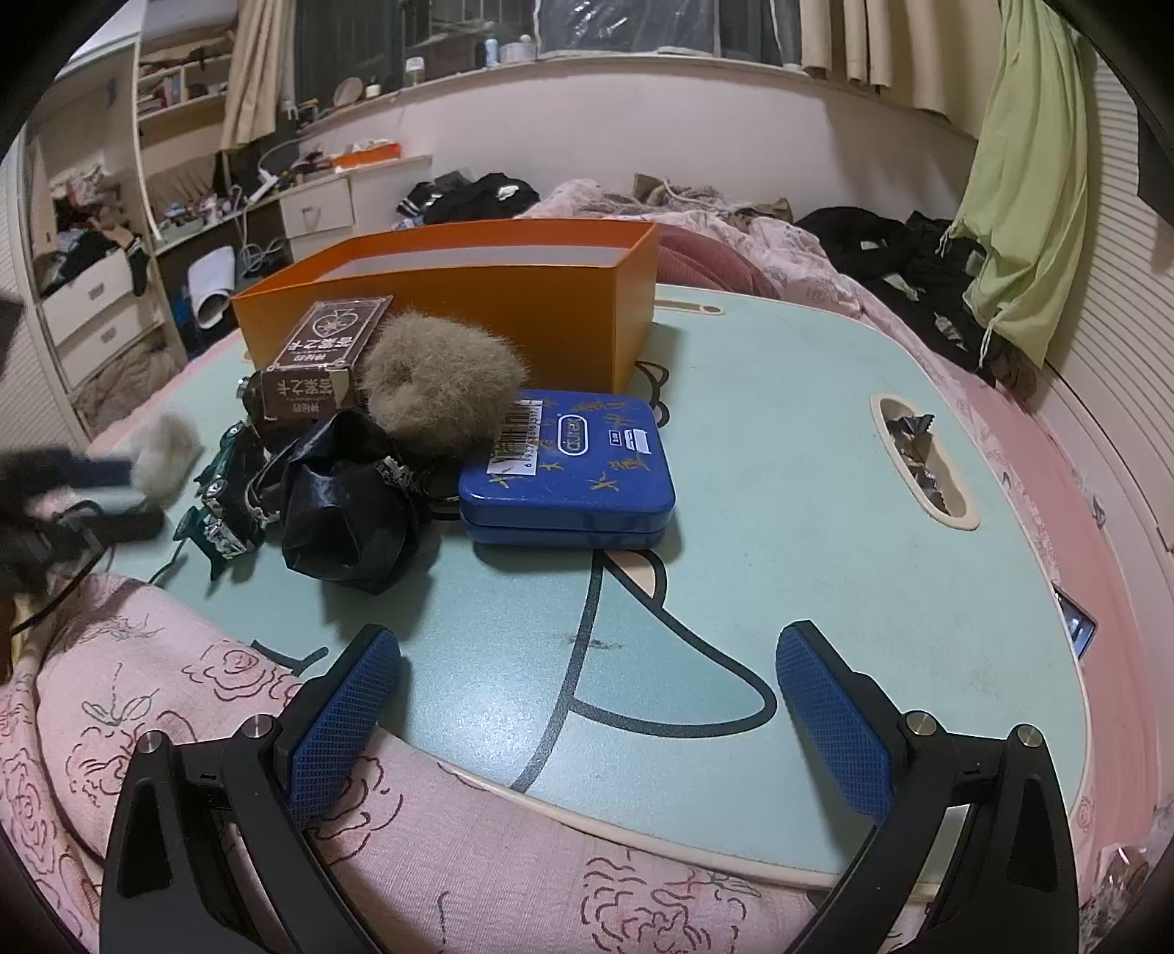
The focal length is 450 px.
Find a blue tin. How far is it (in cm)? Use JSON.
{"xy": [572, 470], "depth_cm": 13.7}
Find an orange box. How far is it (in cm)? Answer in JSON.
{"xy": [469, 293], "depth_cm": 16.3}
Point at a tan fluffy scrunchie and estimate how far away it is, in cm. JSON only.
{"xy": [436, 385], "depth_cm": 12.7}
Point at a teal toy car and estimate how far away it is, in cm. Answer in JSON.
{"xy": [228, 492], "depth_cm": 12.4}
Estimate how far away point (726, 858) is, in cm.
7.3
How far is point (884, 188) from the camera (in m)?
0.835
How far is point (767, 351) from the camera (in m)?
0.247
